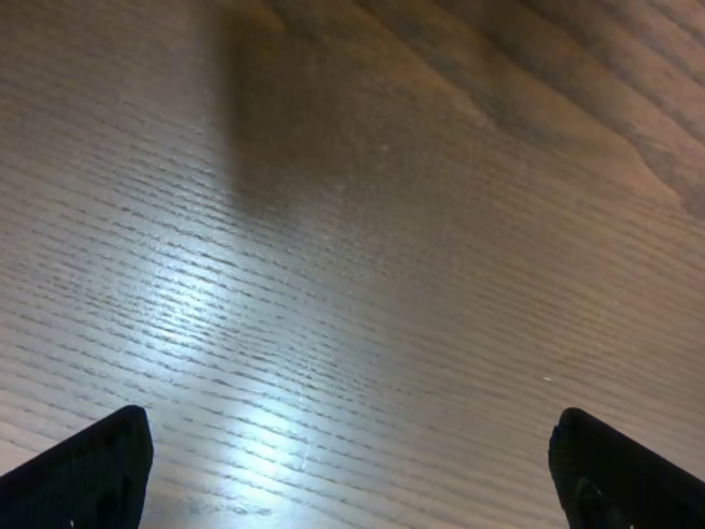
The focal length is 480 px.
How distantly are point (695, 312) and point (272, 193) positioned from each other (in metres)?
0.182

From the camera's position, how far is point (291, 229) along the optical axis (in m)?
0.170

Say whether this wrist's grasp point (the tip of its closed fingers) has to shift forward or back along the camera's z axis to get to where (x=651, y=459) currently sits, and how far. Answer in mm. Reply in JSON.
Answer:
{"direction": "back", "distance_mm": 24}

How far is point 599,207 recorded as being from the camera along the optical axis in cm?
18.2

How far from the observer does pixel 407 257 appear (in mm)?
179

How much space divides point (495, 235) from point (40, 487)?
0.156m

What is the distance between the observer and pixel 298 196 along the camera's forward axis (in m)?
0.167

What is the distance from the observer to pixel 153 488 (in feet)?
0.648

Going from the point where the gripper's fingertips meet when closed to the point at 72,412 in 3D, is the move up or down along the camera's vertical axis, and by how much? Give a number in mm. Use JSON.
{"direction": "down", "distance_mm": 24}

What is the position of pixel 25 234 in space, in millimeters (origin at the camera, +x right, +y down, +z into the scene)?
(-112, -10, 160)

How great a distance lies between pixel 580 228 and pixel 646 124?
0.142 feet

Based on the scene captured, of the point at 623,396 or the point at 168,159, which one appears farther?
the point at 623,396

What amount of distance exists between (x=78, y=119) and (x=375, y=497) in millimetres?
190

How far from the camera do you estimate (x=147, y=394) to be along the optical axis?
184mm

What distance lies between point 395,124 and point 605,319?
0.391ft

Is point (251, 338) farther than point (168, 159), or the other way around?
point (251, 338)

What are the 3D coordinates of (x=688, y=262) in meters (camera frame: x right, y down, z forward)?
(0.136, -0.001, 0.193)

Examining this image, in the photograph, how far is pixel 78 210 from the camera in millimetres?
160

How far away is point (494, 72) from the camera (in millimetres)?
162

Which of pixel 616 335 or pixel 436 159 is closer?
pixel 436 159

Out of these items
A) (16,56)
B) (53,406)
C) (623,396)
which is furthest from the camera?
(623,396)

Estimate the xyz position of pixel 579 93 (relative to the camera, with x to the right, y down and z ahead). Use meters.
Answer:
(0.079, -0.060, 0.167)

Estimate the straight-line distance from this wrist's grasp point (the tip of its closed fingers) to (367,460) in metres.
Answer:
0.122

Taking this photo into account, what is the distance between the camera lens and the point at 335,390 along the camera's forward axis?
19.3 cm

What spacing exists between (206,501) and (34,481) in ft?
0.514

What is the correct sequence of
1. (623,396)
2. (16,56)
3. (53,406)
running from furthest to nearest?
1. (623,396)
2. (53,406)
3. (16,56)

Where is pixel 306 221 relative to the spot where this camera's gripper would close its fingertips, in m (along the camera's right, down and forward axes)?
(-0.014, -0.049, 0.075)
